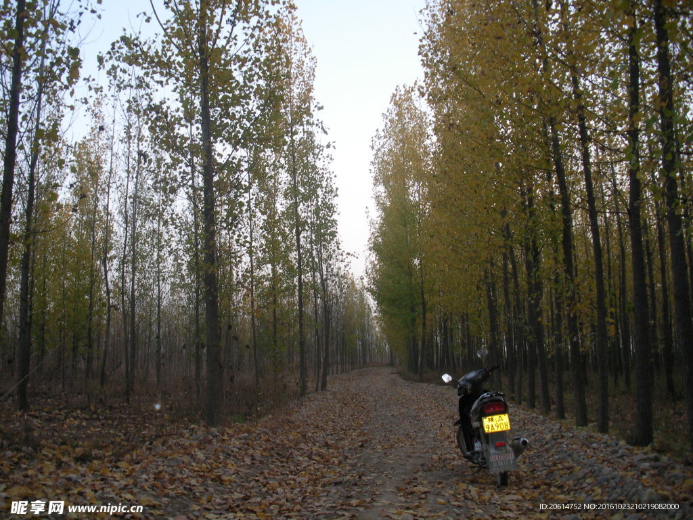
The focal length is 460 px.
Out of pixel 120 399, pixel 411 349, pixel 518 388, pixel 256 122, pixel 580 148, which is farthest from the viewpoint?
pixel 411 349

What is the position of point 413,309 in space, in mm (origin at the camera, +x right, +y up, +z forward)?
(4224, -3152, 29328)

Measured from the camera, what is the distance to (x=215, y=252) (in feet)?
38.5

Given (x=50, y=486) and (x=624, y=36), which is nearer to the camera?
(x=50, y=486)

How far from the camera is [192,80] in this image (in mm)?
10070

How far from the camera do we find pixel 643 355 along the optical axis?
681 centimetres

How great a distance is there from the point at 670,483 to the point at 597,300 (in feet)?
13.8

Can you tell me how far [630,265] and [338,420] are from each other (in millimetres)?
21239

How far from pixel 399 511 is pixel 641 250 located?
5.21 metres

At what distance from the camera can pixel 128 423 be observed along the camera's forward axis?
13.4 metres

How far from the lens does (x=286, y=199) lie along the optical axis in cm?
2122

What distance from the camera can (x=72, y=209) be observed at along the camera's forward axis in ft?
23.4

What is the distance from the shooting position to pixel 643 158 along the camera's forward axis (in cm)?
552

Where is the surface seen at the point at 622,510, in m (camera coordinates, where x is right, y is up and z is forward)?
(2.77, -2.52, 4.66)

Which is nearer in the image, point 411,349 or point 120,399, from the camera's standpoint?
point 120,399

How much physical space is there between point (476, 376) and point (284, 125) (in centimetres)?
849

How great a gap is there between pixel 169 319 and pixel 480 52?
3819cm

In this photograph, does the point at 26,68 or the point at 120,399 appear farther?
the point at 120,399

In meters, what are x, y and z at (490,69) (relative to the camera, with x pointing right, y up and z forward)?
(2.71, 3.57, 8.68)

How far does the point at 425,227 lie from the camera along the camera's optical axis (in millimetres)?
20234

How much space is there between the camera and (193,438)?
28.0 ft

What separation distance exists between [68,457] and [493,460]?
247 inches

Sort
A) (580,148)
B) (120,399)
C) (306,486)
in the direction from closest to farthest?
(306,486) < (580,148) < (120,399)
